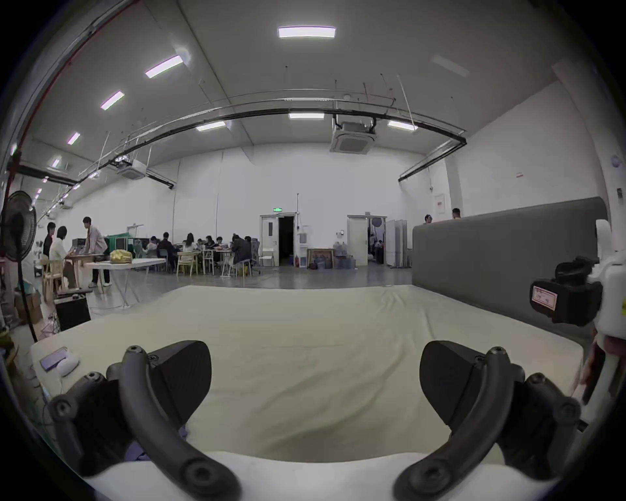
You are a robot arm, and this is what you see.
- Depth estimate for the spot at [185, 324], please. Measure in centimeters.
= 66.1
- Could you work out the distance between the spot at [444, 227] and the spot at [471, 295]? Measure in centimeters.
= 47.9
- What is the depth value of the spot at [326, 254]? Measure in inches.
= 270.7
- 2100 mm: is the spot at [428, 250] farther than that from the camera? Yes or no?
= no
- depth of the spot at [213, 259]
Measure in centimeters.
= 533.0
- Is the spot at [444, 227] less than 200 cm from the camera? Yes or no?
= yes
